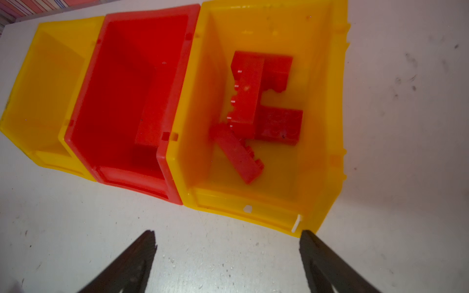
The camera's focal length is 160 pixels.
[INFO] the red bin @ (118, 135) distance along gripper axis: 13.3 centimeters
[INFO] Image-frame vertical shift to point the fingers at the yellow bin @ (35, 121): up
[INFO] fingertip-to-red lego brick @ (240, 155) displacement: 1.6 centimeters right, then 0.7 centimeters up, then 7.9 centimeters forward
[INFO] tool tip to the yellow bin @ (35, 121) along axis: 15.6 centimeters
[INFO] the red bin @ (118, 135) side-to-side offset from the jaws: 13.5 centimeters left
